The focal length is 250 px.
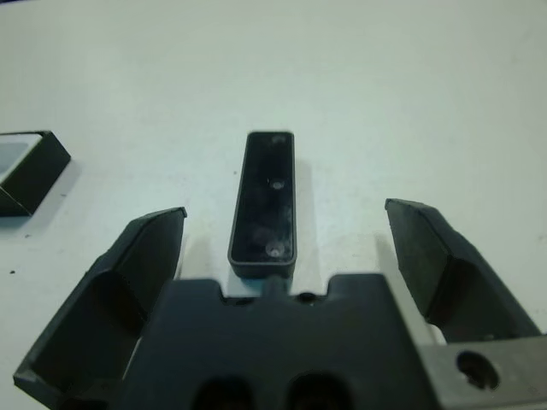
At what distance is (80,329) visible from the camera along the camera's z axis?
63 millimetres

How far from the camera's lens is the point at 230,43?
0.28 meters

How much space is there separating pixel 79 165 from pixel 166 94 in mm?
92

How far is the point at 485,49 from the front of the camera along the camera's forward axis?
0.902ft

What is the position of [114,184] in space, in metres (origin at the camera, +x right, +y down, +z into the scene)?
(-0.094, -0.020, 0.142)

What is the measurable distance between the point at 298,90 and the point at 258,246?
16.3 cm

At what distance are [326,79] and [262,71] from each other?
0.195 feet

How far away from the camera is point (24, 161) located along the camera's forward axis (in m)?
0.12

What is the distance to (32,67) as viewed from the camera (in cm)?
25.0

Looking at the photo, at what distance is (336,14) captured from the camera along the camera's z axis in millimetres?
348

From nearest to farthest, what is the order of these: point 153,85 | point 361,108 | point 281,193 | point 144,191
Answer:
point 281,193 → point 144,191 → point 361,108 → point 153,85

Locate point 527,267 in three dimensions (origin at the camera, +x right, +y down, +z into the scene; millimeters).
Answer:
(107, 21, 108)

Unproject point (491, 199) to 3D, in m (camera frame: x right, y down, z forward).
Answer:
(0.111, -0.010, 0.133)

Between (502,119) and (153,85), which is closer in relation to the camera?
(502,119)

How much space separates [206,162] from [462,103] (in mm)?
200

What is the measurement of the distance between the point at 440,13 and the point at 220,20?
32.0cm

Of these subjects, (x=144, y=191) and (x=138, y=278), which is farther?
(x=144, y=191)

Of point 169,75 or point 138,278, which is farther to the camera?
point 169,75

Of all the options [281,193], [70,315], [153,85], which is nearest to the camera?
[70,315]

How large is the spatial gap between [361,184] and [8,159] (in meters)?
0.20

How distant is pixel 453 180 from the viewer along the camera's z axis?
142 millimetres

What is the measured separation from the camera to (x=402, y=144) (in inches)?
6.43

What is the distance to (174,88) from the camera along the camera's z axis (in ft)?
0.70
